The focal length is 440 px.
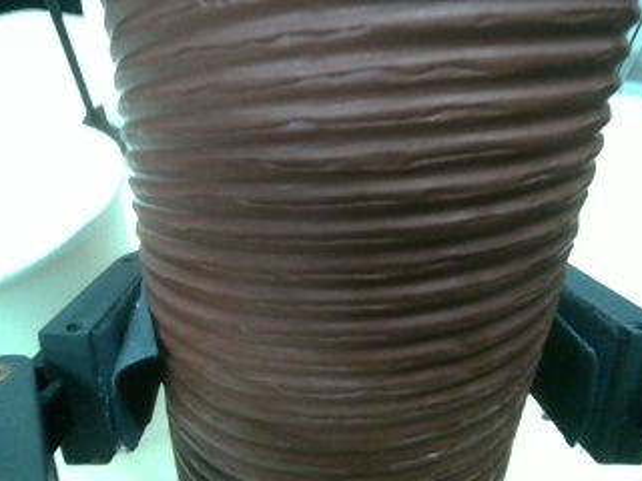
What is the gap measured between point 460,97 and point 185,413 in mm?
60

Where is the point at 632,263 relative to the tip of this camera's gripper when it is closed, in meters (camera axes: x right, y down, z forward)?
(0.146, 0.004, 0.102)

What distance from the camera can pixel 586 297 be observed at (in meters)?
0.070

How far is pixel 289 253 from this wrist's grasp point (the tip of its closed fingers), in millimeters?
62

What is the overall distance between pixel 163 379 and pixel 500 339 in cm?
5.3

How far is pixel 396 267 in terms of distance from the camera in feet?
0.168

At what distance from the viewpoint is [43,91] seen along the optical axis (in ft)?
1.228

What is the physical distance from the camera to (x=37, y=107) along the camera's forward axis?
350mm

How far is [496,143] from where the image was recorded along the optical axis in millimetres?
49

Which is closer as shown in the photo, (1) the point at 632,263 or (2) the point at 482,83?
(2) the point at 482,83

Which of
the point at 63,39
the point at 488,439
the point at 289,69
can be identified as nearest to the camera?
the point at 289,69

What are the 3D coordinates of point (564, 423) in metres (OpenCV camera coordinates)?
(0.039, 0.030, 0.073)

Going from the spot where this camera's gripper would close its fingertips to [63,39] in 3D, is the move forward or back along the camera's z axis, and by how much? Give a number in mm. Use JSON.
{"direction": "forward", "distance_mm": 158}

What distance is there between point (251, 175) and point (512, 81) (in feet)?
0.098

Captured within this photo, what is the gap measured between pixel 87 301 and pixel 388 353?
1.87 inches

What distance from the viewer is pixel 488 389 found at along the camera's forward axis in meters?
0.063

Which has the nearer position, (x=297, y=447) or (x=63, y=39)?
(x=297, y=447)

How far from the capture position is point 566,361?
7.1 centimetres

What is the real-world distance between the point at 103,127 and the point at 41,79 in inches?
6.54

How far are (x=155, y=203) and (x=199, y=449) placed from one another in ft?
0.132

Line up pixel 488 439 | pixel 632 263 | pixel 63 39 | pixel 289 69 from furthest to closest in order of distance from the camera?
1. pixel 63 39
2. pixel 632 263
3. pixel 488 439
4. pixel 289 69

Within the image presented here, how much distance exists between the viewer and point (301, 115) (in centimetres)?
4.5

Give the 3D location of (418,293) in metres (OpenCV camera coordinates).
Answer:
(0.012, 0.006, 0.053)

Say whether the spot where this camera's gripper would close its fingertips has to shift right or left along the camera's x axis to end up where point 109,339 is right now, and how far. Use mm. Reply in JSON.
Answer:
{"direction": "left", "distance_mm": 33}

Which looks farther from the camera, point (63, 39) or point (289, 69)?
point (63, 39)

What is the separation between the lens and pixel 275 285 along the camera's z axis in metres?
0.053

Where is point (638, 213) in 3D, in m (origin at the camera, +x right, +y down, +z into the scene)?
(0.174, -0.015, 0.249)
